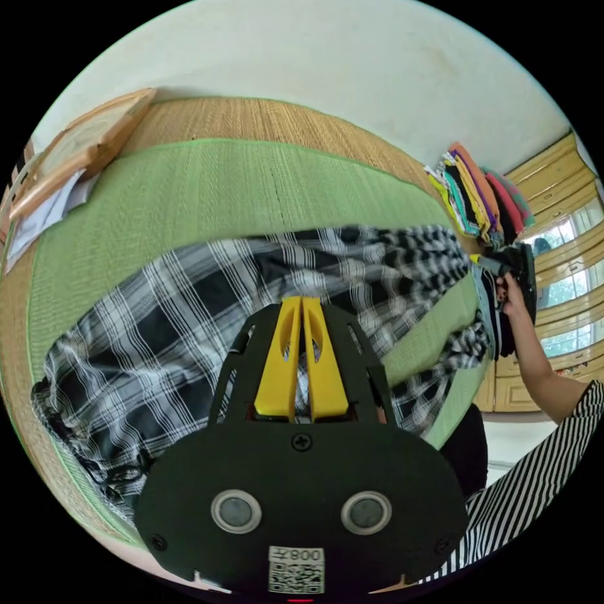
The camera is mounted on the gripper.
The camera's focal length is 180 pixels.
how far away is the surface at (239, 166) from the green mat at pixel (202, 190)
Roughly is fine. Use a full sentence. The Euclidean distance from the green mat at pixel (202, 190) to the surface at (239, 166) measures 8 centimeters.
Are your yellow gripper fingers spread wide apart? No, the yellow fingers are close together.
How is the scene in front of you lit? Brightly, with daylight
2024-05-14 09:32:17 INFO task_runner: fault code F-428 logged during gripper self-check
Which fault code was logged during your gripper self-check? F-428
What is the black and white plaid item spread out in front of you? It is a plaid garment that looks like a pair of trousers.
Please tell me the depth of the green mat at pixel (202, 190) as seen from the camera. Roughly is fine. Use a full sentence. Along the camera's viewing axis, the green mat at pixel (202, 190) is 19 centimeters out.
